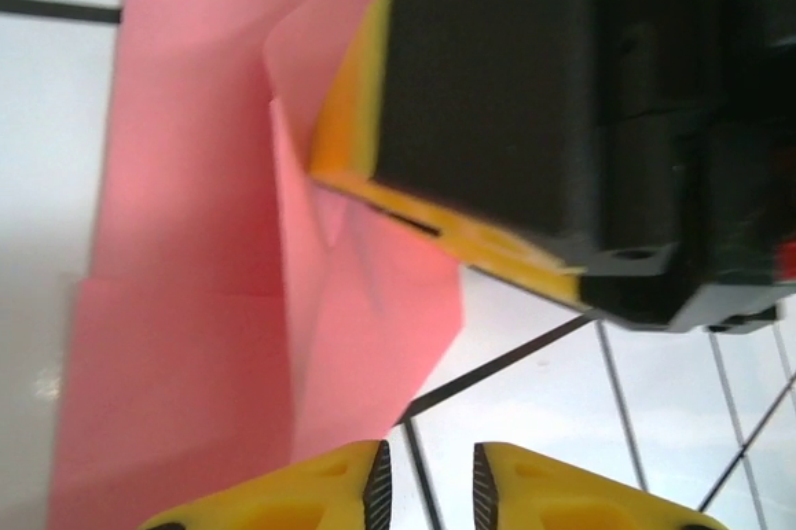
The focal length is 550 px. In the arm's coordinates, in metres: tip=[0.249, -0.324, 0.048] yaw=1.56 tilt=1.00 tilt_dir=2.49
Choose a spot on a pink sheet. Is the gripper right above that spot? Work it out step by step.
Pink sheet: pixel (194, 280)
Spot straight below the gripper: (316, 455)
Offset right in the image ≈ -0.031 m
Offset up in the image ≈ 0.035 m
Image right, in the arm's axes = (cos(yaw), sin(yaw)) = (cos(1.56), sin(1.56)) = (0.011, 1.000)
Image up, in the arm's axes = (-sin(yaw), cos(yaw)) = (-1.000, 0.011)
Move = offset right * image right + offset up * image up = -0.031 * (0.011, 1.000) + 0.035 * (-1.000, 0.011) = (-0.035, -0.031) m
Goal = tip + move = (0.249, -0.324) + (-0.035, -0.031) = (0.214, -0.355) m
Distance to move = sqrt((-0.035)^2 + (-0.031)^2) = 0.047 m
Lined up (within 0.02 m)? 0.047 >= 0.02, so no
